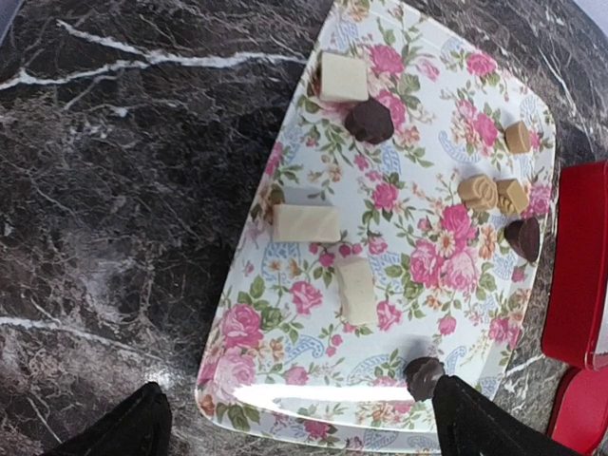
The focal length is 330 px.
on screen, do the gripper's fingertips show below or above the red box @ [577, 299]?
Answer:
Below
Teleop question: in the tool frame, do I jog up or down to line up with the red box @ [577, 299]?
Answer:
Down
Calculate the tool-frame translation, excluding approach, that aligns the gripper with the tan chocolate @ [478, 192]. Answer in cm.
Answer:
11.4 centimeters right and 3.3 centimeters up
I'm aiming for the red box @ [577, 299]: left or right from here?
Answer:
Right
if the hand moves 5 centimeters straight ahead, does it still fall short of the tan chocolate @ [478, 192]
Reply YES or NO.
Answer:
YES
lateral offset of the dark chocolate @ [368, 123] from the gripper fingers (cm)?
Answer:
3.7 centimeters right
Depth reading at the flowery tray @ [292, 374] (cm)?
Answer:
18.0 centimeters
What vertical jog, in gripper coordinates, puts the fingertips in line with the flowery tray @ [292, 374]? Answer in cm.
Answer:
6.4 centimeters down
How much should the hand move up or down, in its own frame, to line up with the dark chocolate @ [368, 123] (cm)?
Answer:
7.1 centimeters up
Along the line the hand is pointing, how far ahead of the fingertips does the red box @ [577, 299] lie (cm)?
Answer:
9.5 centimeters
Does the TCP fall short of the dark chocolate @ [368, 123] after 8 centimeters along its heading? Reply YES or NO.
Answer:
YES
